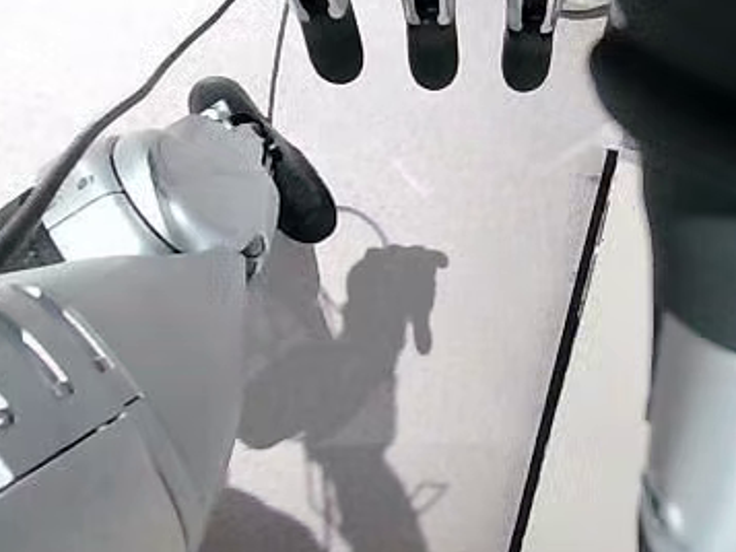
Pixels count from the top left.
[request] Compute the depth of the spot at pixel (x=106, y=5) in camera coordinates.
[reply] 65.4 cm, roughly.
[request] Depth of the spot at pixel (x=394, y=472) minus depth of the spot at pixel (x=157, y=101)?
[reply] 15.2 cm, approximately.
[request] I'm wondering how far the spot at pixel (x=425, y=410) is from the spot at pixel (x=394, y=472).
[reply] 9.1 cm
